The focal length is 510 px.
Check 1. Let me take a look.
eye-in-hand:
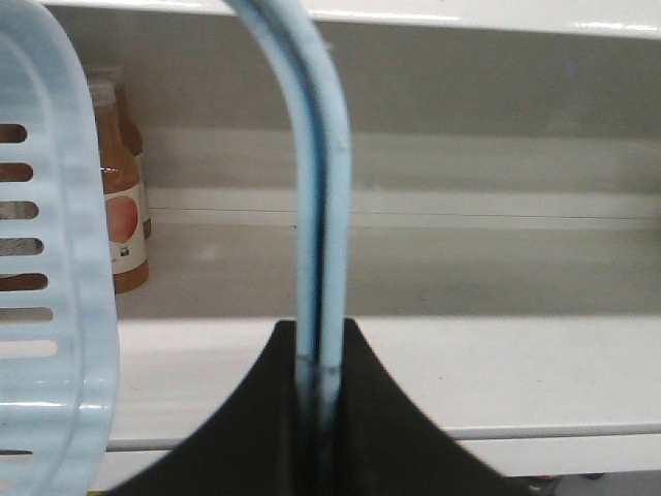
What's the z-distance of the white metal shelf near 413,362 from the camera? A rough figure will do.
44 cm
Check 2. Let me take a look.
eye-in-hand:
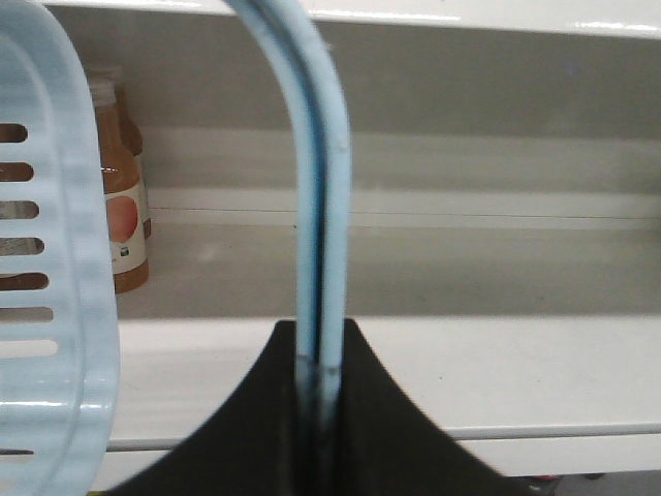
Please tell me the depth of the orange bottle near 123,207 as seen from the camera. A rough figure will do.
52 cm
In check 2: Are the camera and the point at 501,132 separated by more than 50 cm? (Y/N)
Y
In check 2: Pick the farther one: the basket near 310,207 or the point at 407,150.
the point at 407,150
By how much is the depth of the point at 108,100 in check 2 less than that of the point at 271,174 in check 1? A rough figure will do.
15 cm
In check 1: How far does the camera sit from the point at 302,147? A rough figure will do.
9 cm
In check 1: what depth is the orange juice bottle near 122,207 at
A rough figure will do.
52 cm
